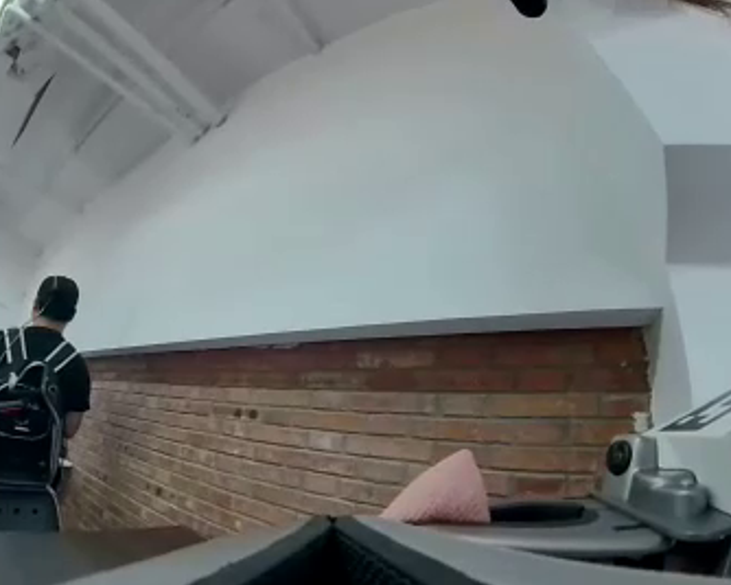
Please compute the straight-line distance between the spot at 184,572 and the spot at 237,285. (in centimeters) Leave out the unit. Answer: 112.7
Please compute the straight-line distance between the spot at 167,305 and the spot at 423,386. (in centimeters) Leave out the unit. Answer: 111.7
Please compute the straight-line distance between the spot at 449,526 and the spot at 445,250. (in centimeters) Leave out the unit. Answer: 74.9
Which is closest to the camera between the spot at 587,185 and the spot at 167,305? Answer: spot at 587,185
